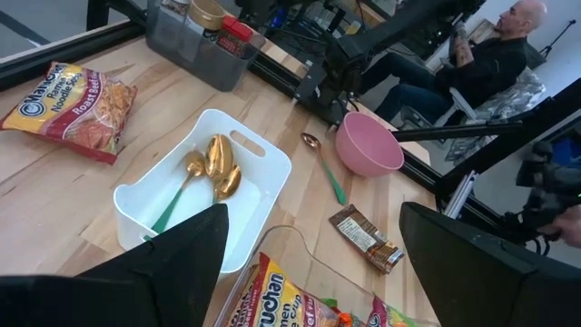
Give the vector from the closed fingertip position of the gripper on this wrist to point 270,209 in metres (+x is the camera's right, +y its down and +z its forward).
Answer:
(-0.036, 0.031, 0.232)

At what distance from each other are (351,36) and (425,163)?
41.0cm

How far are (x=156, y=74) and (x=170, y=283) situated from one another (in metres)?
0.523

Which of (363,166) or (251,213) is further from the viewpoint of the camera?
(363,166)

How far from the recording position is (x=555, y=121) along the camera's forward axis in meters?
0.544

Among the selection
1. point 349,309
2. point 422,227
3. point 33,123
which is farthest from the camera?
point 349,309

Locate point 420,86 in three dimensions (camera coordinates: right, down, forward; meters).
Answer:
(0.954, -0.592, 2.172)

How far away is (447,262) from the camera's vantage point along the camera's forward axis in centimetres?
8.0

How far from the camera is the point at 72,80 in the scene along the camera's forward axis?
361mm

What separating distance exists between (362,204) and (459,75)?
5.947 feet

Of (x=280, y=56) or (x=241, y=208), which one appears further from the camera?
(x=280, y=56)

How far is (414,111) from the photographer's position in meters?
2.208

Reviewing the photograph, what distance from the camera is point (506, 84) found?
185.8 cm

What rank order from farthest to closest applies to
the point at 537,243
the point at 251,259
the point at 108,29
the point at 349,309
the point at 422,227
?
the point at 537,243 → the point at 108,29 → the point at 349,309 → the point at 251,259 → the point at 422,227

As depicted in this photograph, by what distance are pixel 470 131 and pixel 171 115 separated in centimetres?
58.6

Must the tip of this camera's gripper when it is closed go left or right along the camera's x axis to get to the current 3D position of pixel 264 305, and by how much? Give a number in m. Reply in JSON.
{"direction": "left", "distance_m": 0.035}

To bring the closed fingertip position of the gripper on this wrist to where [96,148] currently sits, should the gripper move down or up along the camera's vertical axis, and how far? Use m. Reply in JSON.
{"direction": "up", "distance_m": 0.040}

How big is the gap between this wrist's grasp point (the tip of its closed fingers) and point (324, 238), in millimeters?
369

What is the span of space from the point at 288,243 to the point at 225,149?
6.37 inches

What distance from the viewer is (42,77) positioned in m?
0.391

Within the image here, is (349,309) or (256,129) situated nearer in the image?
(349,309)

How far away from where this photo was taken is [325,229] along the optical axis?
47.7 cm

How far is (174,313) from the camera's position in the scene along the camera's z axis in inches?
2.63

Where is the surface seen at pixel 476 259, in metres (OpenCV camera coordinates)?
(0.044, 0.022, 0.069)

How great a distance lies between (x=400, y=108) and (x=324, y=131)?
1.748 metres

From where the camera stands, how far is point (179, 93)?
0.505 metres

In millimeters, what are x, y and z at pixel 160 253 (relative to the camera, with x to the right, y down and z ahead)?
(-30, 20, 66)
